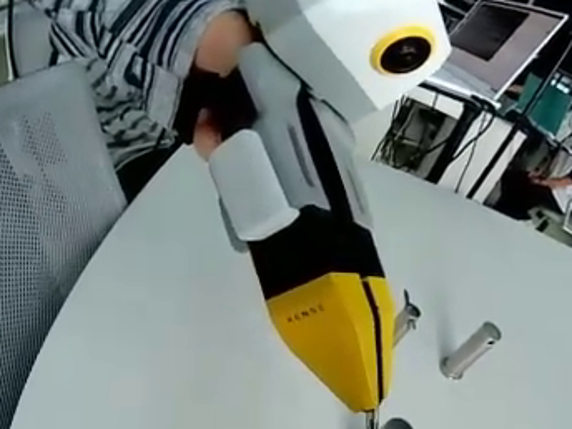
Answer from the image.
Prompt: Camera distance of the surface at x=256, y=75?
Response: That's 115 mm.

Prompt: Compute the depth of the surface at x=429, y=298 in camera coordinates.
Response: It's 341 mm away.

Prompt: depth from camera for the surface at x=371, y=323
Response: Close to 100 mm.

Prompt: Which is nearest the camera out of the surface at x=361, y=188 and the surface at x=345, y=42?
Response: The surface at x=345, y=42 is closer.

